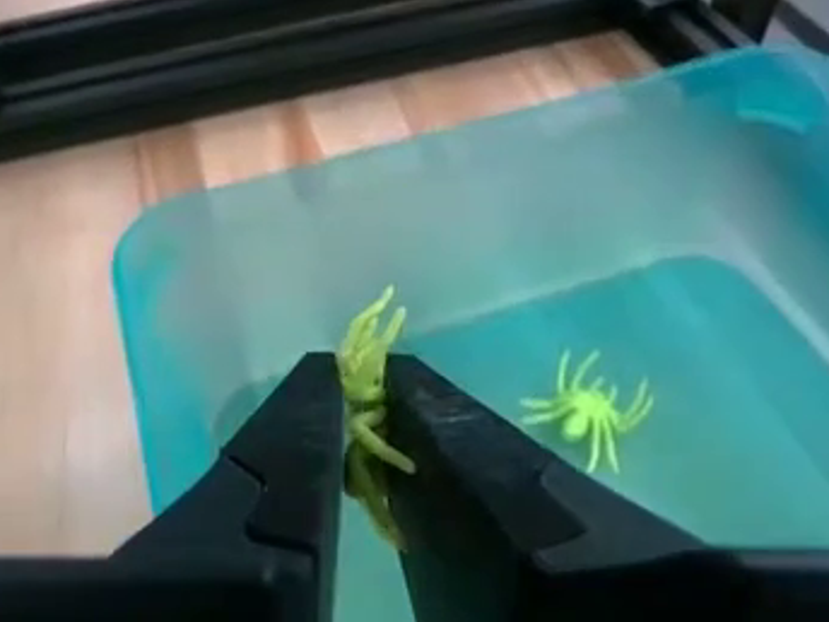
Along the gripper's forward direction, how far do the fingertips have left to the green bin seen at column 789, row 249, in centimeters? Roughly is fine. Approx. 12 cm.
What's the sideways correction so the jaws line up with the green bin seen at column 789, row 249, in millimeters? 129 mm to the right, approximately.
